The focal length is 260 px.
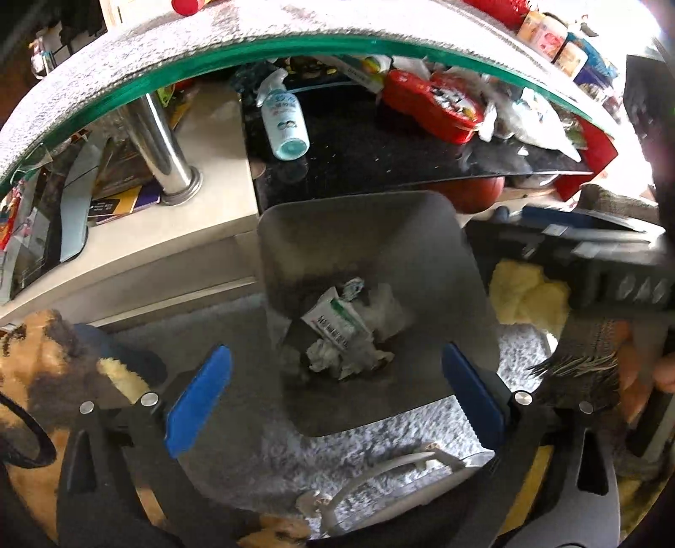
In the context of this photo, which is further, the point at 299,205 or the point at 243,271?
the point at 243,271

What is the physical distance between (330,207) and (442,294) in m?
0.126

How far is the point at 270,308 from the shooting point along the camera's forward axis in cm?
19.1

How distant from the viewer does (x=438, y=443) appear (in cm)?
33.7

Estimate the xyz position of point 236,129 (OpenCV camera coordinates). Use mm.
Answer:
(-124, -173, 265)

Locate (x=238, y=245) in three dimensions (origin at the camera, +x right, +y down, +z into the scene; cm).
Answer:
(-10.7, -2.7, 26.4)

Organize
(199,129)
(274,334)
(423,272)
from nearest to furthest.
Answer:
(274,334) → (423,272) → (199,129)

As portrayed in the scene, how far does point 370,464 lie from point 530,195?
712 mm

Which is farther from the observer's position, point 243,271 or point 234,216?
point 243,271

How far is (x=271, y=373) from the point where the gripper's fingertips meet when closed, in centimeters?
30.0

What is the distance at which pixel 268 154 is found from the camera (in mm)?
260

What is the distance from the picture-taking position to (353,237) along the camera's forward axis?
22.1 cm

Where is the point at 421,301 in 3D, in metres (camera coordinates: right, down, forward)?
(0.070, 0.025, 0.212)

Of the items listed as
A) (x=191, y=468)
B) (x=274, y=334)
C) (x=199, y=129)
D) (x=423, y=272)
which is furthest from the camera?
(x=191, y=468)

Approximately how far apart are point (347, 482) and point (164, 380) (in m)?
0.352

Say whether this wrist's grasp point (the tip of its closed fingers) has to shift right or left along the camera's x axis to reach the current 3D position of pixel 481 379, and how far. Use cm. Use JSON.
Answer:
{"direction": "right", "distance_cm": 5.0}

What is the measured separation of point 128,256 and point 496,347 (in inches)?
14.29

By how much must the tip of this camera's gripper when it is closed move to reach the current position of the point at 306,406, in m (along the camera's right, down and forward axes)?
(-0.024, 0.065, 0.041)

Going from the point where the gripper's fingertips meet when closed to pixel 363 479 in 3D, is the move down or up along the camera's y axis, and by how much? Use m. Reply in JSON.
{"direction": "down", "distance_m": 0.270}

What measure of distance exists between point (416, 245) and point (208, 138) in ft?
0.872

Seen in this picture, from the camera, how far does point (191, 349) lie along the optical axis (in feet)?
1.225

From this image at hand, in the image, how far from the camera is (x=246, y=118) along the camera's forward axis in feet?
0.917

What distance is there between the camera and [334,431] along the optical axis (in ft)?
0.550

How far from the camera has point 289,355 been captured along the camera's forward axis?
183 mm

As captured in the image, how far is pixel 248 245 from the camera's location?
26.8 cm

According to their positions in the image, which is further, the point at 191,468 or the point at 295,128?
the point at 191,468

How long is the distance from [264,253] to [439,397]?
18.4 centimetres
